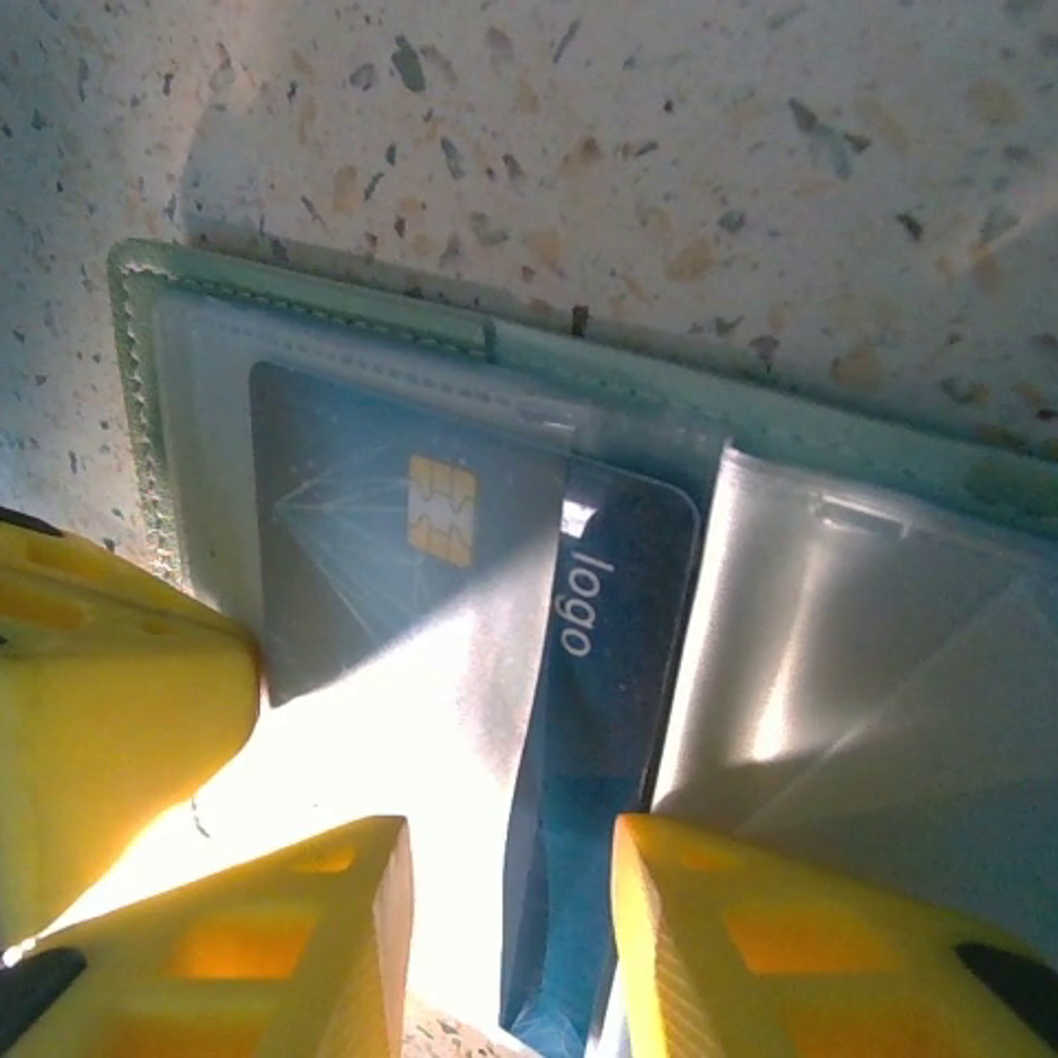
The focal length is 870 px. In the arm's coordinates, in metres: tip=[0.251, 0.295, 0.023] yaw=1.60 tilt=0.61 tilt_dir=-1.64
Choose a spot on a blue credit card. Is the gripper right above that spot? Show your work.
Blue credit card: pixel (598, 706)
Going straight down, the gripper lands at: (545, 825)
Gap right in the picture ≈ 0.007 m
Gap up in the picture ≈ 0.018 m
Picture right, in the arm's axes = (cos(yaw), sin(yaw)) = (cos(1.60), sin(1.60)) = (-0.029, 1.000)
Picture up, in the arm's axes = (-sin(yaw), cos(yaw)) = (-1.000, -0.029)
Move = gap right × picture right + gap up × picture up = 0.007 × (-0.029, 1.000) + 0.018 × (-1.000, -0.029) = (-0.018, 0.006) m
New position = tip + move = (0.251, 0.295) + (-0.018, 0.006) = (0.233, 0.301) m
Distance to move = √((-0.018)² + 0.006²) = 0.019 m
Lined up (within 0.02 m)? 0.019 < 0.02, so yes
